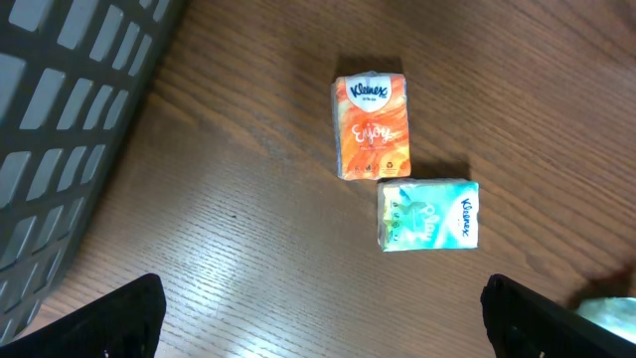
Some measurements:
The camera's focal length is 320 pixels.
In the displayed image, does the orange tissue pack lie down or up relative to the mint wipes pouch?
up
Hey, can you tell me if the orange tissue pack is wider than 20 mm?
yes
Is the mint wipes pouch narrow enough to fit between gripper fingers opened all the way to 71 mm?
yes
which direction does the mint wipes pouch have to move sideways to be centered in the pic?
left
